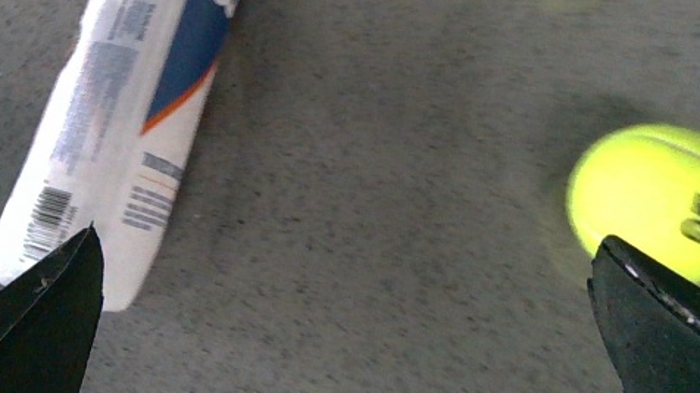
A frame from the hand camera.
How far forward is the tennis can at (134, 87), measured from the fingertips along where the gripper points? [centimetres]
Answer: 17.2
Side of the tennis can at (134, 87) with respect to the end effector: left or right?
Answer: left
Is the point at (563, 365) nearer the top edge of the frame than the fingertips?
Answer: no
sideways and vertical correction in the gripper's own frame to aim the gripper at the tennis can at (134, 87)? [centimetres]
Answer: left by 8.1, then down by 5.7
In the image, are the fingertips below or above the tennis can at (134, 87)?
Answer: below
